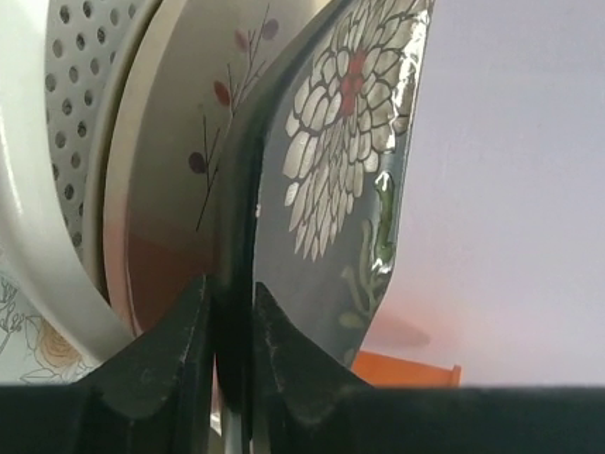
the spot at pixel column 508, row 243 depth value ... 535 mm
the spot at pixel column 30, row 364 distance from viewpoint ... 206 mm
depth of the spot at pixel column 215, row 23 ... 183 mm
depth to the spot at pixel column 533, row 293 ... 592 mm
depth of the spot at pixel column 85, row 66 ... 199 mm
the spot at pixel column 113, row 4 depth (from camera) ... 208 mm
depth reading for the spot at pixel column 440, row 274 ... 624 mm
